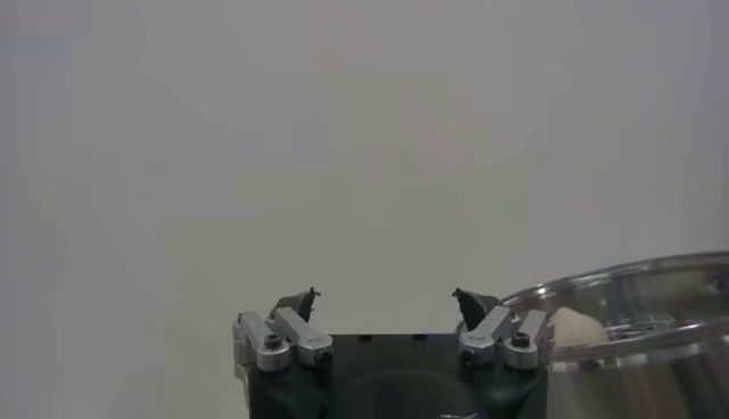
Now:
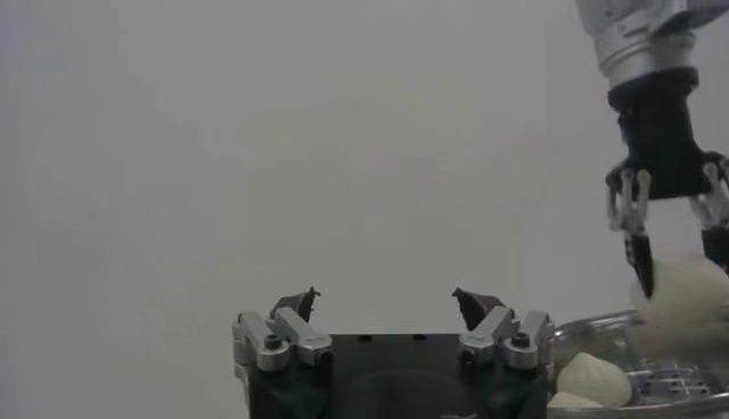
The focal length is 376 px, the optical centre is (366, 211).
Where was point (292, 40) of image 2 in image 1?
out of view
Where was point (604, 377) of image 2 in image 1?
[583, 329]
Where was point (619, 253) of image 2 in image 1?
[603, 219]
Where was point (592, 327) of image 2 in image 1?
[574, 284]
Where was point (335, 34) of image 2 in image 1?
out of view
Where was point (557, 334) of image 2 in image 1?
[540, 291]
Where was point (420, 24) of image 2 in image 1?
out of view
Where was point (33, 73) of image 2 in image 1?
out of view
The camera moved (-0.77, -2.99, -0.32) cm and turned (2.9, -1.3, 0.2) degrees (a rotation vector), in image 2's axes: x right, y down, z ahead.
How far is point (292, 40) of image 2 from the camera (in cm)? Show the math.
Match in image 1: out of view, so can't triangulate
Depth ≈ 62.1 cm
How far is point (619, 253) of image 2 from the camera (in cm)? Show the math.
Match in image 1: (603, 219)
Lens distortion: small
With the camera's turn undone = (603, 219) rotated by (-2.9, 1.3, -0.2) degrees = (616, 237)
Disparity in y = 237 - 253 = -16 px
Pixels from centre = 237 - 211 = 26 px
Depth = (focal length · move down - pixels from centre · move ahead) / disparity = (376 · (-2.99) - 26 · (-0.32)) / (-16) = (-1124.24 - (-8.32)) / (-16) = -1115.92 / (-16) = 69.7 cm
